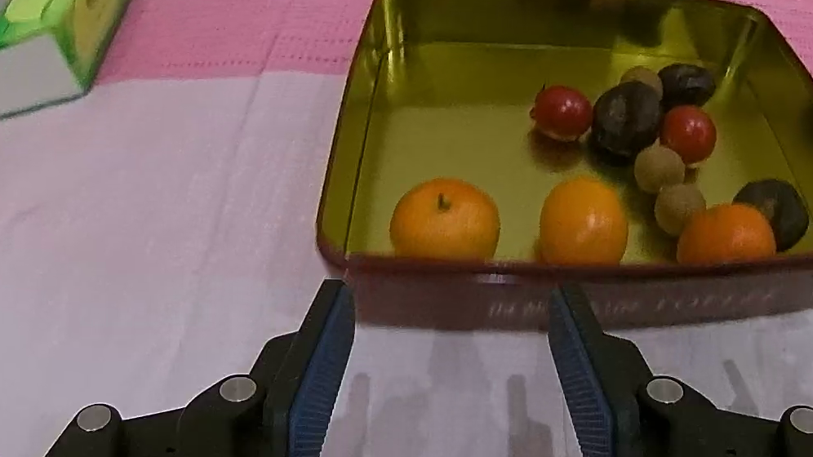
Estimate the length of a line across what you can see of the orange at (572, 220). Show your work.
Actual size ≈ 3.5 cm
Endpoints: (539, 220), (627, 220)
Size in pixels = 627 - 539 = 88 px
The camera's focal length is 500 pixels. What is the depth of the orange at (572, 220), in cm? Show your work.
Depth = focal length * actual size / size in pixels = 500 * 3.5 / 88 = 19.9 cm
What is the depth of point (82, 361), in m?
0.165
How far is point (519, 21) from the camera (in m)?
0.283
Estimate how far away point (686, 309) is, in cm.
17.1
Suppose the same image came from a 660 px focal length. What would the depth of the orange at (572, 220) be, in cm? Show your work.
Depth = focal length * actual size / size in pixels = 660 * 3.5 / 88 = 26.2 cm
